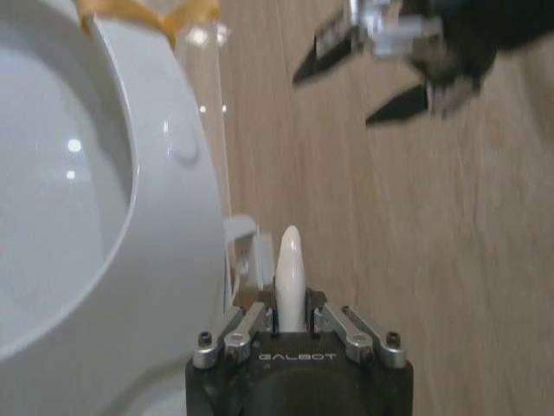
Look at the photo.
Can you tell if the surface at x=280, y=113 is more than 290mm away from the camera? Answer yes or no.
yes
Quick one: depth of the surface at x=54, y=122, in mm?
283mm
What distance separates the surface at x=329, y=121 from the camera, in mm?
573mm
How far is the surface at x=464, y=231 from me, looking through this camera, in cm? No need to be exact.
40cm
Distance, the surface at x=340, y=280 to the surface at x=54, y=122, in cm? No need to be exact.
47cm
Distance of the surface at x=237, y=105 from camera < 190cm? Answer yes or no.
yes
